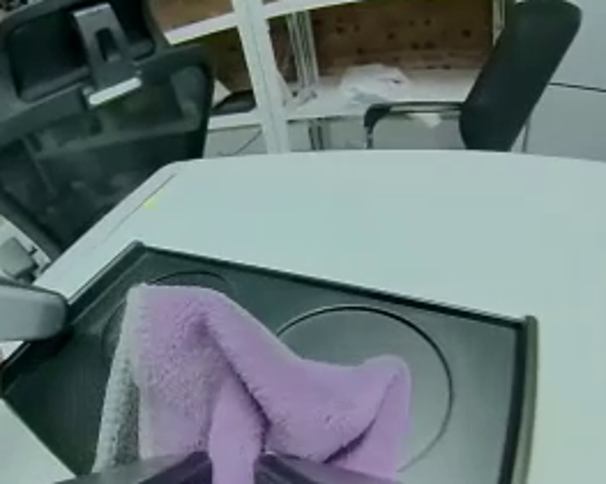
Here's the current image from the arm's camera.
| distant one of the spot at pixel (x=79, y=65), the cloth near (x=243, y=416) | the spot at pixel (x=79, y=65) |
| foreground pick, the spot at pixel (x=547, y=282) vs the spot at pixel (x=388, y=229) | the spot at pixel (x=547, y=282) |
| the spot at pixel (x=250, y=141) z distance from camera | 2239 millimeters |
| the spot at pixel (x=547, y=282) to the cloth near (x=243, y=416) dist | 285 millimeters |
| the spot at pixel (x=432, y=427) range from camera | 119 millimeters |
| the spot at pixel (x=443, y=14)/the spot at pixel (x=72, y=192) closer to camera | the spot at pixel (x=72, y=192) |
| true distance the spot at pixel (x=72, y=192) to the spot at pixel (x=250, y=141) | 1775 millimeters |
